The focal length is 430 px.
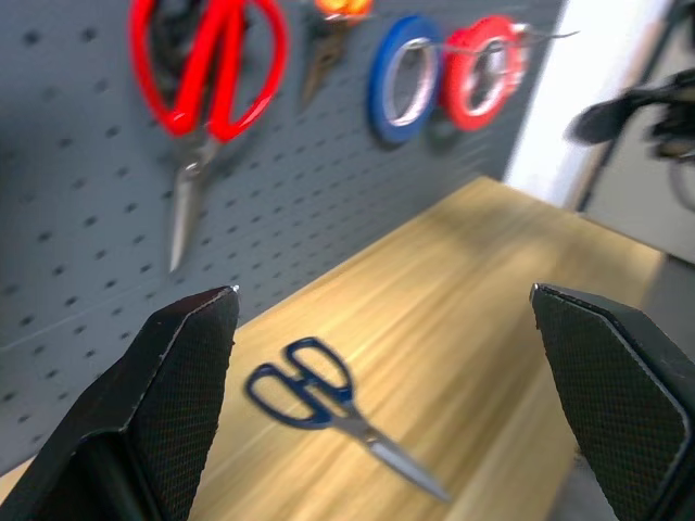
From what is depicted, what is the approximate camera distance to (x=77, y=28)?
201 millimetres

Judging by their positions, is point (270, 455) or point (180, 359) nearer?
point (180, 359)

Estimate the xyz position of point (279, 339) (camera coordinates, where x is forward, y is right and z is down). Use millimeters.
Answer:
(390, -62, 70)

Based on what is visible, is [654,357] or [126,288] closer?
[654,357]

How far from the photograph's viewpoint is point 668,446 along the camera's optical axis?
6.0 centimetres

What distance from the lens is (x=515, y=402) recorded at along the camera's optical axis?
352mm

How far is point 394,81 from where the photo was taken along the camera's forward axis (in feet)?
1.28

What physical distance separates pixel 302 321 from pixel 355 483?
6.23 inches

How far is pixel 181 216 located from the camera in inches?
11.26

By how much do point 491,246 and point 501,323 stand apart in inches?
5.63

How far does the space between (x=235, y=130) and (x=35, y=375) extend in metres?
0.21

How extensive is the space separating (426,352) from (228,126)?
0.845 ft

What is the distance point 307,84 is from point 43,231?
0.20 m

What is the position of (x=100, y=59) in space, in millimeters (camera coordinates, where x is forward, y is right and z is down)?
(212, -124, -102)

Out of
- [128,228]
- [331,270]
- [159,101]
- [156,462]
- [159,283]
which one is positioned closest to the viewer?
[156,462]

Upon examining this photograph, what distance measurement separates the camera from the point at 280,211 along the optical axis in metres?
0.38

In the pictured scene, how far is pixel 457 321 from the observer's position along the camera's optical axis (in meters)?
0.42

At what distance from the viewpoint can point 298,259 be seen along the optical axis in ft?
1.40

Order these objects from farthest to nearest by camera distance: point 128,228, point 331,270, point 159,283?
1. point 331,270
2. point 159,283
3. point 128,228

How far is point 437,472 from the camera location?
0.989ft

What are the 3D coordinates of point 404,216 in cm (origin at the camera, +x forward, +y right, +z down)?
(56.1, 7.5, -6.0)

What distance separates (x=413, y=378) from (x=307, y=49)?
27.3cm

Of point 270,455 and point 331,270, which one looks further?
point 331,270
